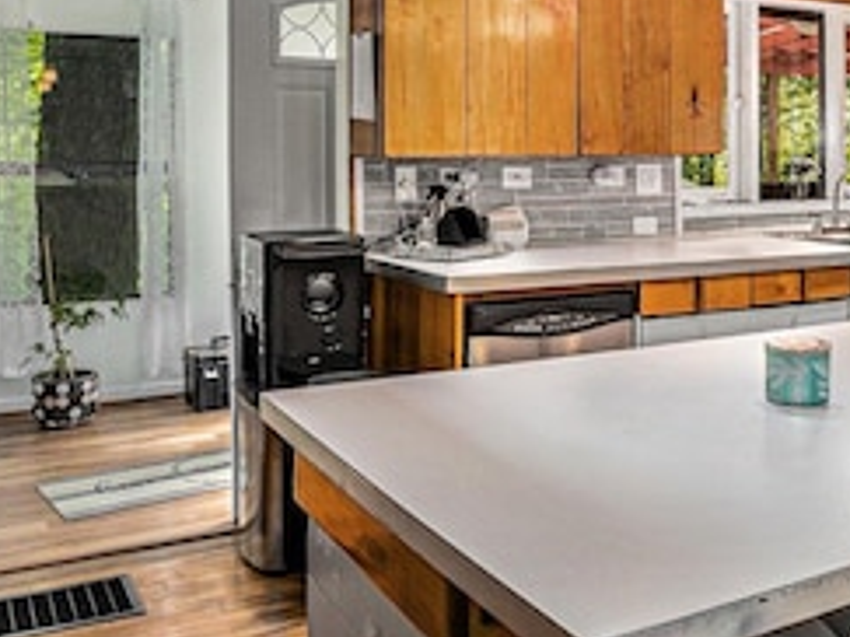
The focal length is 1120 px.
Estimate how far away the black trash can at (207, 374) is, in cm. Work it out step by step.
Edge pixels: (212, 337), (213, 411)
Real span ~ 35.7 cm
Apparent span = sqrt((213 - 212)**2 + (411 - 337)**2) = 74 px
Distance = focal length * real span / apparent span = 1120 * 35.7 / 74 = 540.3 cm
